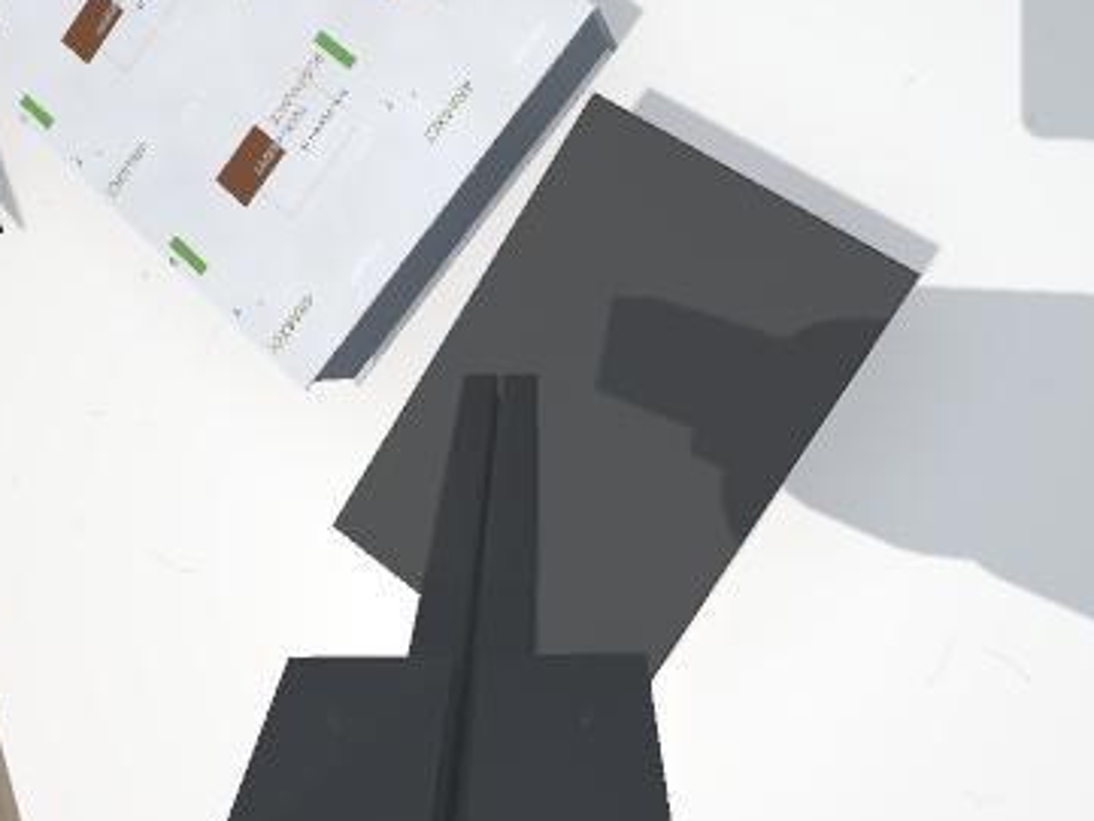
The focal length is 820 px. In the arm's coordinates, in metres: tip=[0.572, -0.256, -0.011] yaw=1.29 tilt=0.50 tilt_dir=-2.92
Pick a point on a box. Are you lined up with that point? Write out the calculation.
Box: at (640, 377)
Where the gripper would land: (568, 403)
Error right in the image ~ 0.017 m
Error up in the image ~ 0.006 m
Image right, in the arm's axes = (cos(yaw), sin(yaw)) = (cos(1.29), sin(1.29)) = (0.277, 0.961)
Image up, in the arm's axes = (-sin(yaw), cos(yaw)) = (-0.961, 0.277)
Move = error right * image right + error up * image up = 0.017 * (0.277, 0.961) + 0.006 * (-0.961, 0.277) = (-0.001, 0.018) m
Target = tip + move = (0.572, -0.256) + (-0.001, 0.018) = (0.571, -0.238) m
Length of the move = sqrt((-0.001)**2 + 0.018**2) = 0.018 m
Lined up (within 0.02 m)? 0.018 < 0.02, so yes
